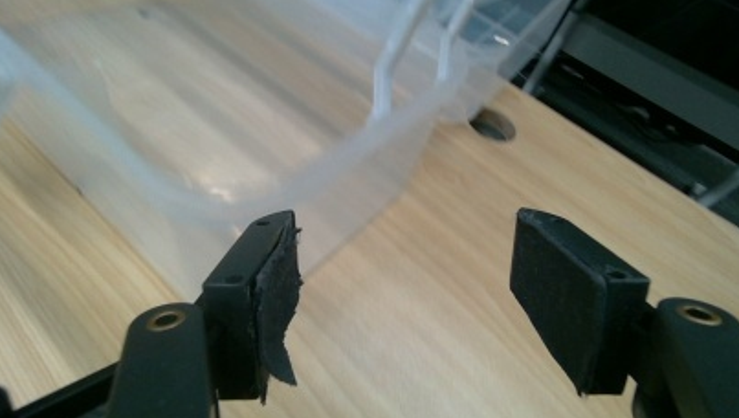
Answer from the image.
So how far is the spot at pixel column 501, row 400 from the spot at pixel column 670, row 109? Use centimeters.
160.7 centimeters
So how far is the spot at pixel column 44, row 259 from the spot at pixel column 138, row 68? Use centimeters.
17.4 centimeters
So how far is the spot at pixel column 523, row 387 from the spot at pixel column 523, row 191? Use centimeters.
15.9 centimeters
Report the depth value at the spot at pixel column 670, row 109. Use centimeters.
138.9 centimeters
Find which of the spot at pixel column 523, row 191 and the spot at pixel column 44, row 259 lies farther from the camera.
the spot at pixel column 523, row 191
